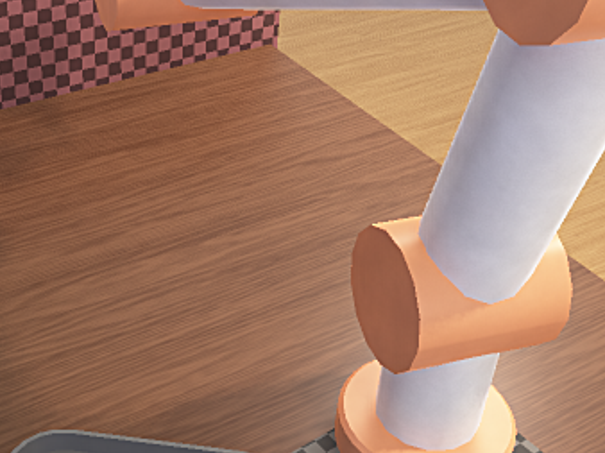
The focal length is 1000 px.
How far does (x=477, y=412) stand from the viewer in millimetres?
772

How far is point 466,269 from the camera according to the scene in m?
0.66

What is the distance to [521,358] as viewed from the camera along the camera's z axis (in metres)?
0.93

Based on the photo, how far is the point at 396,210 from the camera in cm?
110.5

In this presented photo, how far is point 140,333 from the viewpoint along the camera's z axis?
905 mm

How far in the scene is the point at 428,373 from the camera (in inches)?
28.97

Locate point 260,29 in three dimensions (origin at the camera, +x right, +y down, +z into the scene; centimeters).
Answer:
(-5.9, -27.4, 139.3)

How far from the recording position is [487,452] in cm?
78.4

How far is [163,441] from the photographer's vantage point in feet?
2.54

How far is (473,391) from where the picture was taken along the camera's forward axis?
75.0 cm
